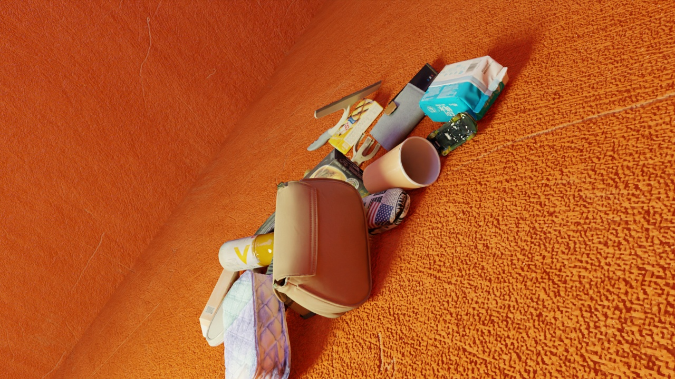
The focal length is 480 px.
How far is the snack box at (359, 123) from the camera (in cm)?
113.9
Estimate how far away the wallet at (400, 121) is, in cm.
94.3
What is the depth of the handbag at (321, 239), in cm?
70.8
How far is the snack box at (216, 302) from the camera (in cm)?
106.2
